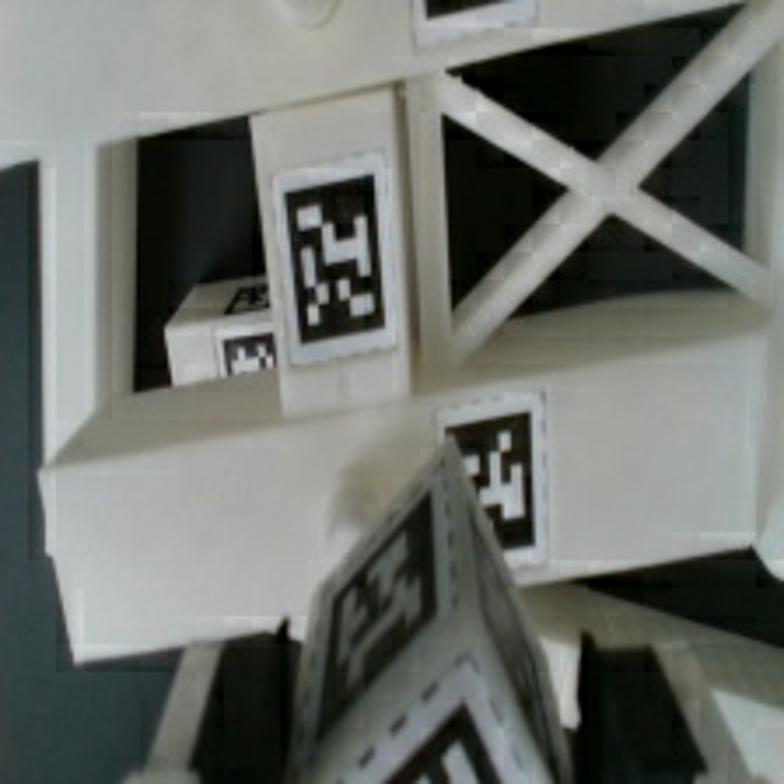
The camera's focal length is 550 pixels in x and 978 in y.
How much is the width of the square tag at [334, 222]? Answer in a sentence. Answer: The square tag at [334, 222] has a width of 2.5 cm.
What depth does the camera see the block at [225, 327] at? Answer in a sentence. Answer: Relative to the camera, the block at [225, 327] sits at a depth of 19.0 cm.
